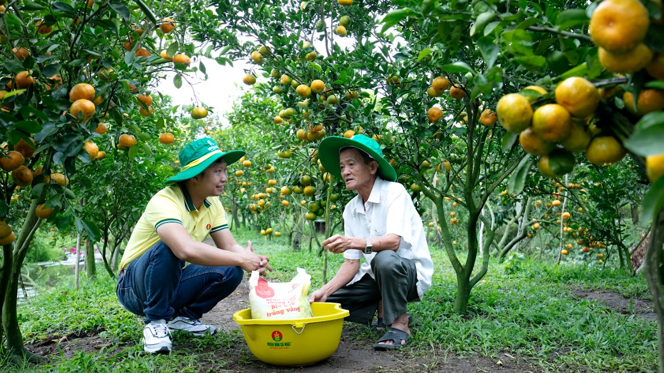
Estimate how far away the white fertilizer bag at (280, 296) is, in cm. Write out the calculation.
Edge pixels: (249, 286), (310, 286)
Physical size ~ 29.4 cm
Size in the image = 310 - 249 = 61 px
Focal length ~ 500 px
Depth = focal length * physical size / size in the image = 500 * 29.4 / 61 = 241.0 cm
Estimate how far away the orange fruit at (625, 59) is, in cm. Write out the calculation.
Edge pixels: (598, 60), (653, 55)
Physical size ~ 10.0 cm
Size in the image = sqrt((653 - 598)**2 + (60 - 55)**2) = 55 px
Depth = focal length * physical size / size in the image = 500 * 10.0 / 55 = 90.9 cm
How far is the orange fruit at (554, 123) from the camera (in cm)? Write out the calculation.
Edge pixels: (531, 122), (572, 122)
Physical size ~ 8.2 cm
Size in the image = 572 - 531 = 41 px
Depth = focal length * physical size / size in the image = 500 * 8.2 / 41 = 100.0 cm
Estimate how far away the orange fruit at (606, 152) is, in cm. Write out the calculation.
Edge pixels: (585, 152), (626, 152)
Physical size ~ 8.5 cm
Size in the image = 626 - 585 = 41 px
Depth = focal length * physical size / size in the image = 500 * 8.5 / 41 = 103.7 cm
